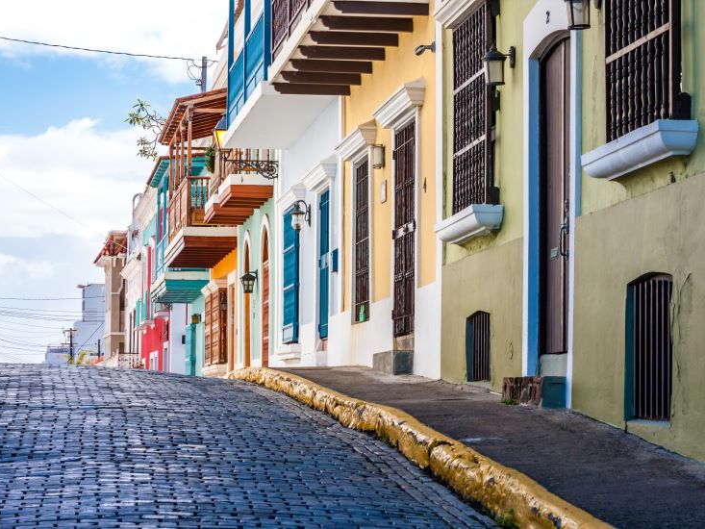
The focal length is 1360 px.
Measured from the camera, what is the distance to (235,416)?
35.9 ft

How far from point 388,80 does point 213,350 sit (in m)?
16.1

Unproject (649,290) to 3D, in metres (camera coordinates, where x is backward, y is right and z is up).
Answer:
(-8.55, 1.86, -0.17)

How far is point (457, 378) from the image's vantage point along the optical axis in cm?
1263

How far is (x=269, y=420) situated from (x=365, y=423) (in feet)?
3.25

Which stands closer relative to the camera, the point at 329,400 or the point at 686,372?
the point at 686,372

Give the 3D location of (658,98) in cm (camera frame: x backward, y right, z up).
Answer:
(-824, 185, 100)

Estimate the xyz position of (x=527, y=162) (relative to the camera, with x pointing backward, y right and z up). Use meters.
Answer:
(-10.81, 1.39, 0.81)

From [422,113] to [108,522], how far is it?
8571mm

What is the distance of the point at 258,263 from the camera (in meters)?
25.3

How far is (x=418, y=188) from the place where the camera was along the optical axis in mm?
14148

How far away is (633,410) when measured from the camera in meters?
8.68

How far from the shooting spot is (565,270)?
33.9 feet

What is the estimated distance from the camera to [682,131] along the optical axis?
7760 millimetres

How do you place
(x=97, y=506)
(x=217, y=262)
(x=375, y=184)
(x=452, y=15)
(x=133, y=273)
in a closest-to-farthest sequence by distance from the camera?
(x=97, y=506) < (x=452, y=15) < (x=375, y=184) < (x=217, y=262) < (x=133, y=273)

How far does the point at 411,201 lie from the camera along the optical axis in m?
14.7

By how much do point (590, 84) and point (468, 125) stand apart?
2.98 m

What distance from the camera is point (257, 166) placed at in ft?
76.1

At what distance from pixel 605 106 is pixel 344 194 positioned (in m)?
8.90

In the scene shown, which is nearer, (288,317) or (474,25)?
(474,25)

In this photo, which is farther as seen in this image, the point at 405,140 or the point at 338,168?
the point at 338,168

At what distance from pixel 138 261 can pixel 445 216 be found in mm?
39710

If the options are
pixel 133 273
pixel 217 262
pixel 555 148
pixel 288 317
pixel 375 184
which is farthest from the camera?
pixel 133 273
